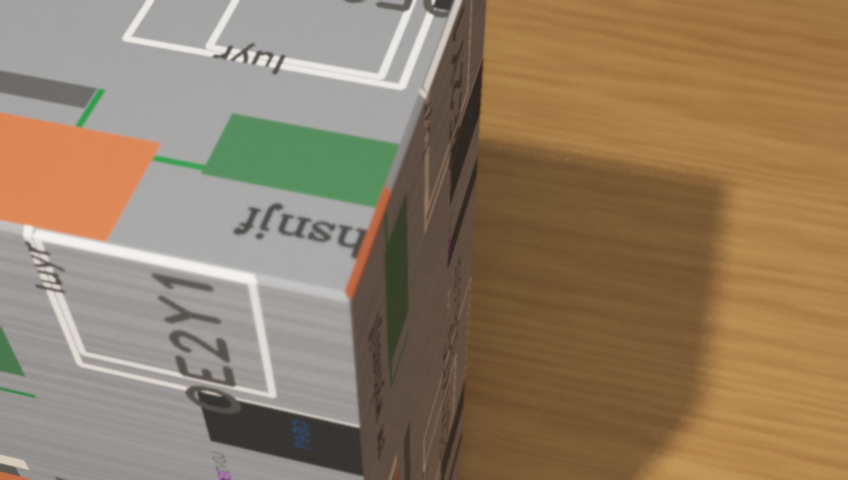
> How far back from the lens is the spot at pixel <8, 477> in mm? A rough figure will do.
It's 179 mm away.
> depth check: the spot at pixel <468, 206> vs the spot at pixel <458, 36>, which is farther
I think the spot at pixel <468, 206>.
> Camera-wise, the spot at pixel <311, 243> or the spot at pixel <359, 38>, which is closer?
The spot at pixel <311, 243> is nearer the lens.
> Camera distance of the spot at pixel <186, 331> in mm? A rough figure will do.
Its depth is about 132 mm.
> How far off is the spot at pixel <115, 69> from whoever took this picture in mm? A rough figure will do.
Roughly 141 mm.
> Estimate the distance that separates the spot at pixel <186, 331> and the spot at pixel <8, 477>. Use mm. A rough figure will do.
My estimate is 66 mm.
